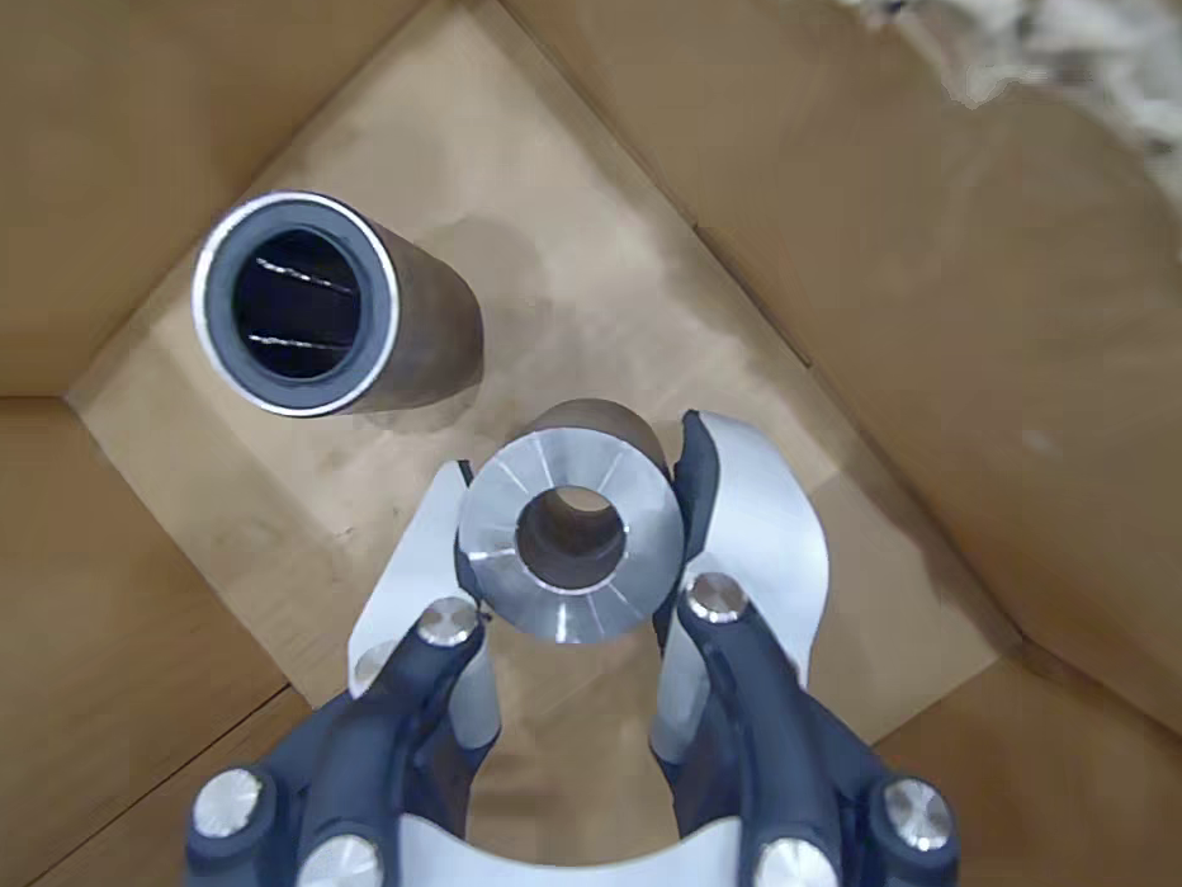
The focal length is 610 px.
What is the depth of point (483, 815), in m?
0.221
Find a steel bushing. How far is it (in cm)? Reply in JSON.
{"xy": [496, 545], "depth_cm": 9.8}
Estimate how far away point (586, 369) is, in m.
0.199
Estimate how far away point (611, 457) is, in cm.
9.5
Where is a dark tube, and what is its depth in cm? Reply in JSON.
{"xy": [428, 348], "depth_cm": 15.6}
